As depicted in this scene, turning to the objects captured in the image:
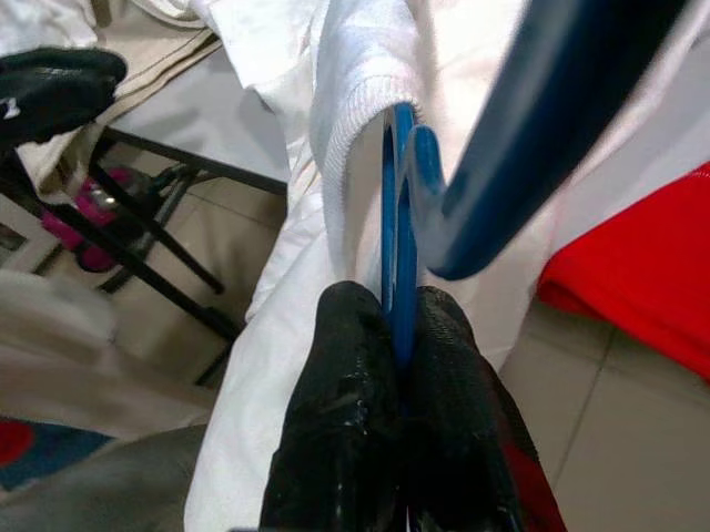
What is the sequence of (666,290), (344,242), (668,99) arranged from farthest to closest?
(668,99) → (666,290) → (344,242)

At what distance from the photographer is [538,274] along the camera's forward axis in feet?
0.602

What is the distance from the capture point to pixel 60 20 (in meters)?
0.361

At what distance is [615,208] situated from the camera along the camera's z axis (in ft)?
0.618

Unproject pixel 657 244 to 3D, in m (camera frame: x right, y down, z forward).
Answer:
(0.116, -0.008, 0.170)

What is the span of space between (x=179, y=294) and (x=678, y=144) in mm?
727

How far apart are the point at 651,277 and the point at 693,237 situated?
0.021 metres

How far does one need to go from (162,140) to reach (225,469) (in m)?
0.217

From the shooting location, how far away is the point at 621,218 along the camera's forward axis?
179 millimetres

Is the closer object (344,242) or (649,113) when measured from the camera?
(344,242)

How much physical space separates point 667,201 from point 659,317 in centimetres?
4.8

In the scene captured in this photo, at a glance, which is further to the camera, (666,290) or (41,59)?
(41,59)

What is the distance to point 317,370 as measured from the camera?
65 millimetres

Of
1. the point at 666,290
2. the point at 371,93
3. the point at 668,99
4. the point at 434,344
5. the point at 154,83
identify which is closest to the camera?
the point at 434,344

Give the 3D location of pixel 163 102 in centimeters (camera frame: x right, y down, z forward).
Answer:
(-13.4, -11.5, 31.7)

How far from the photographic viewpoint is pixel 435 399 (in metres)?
0.061

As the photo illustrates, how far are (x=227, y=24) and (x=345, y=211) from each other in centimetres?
21.7

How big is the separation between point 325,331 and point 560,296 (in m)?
0.142

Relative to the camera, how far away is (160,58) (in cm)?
33.3

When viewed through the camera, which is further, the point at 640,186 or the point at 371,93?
the point at 640,186

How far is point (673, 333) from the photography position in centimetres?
15.8

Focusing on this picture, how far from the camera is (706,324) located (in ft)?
0.510

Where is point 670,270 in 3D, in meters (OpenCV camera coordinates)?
(0.117, 0.003, 0.165)
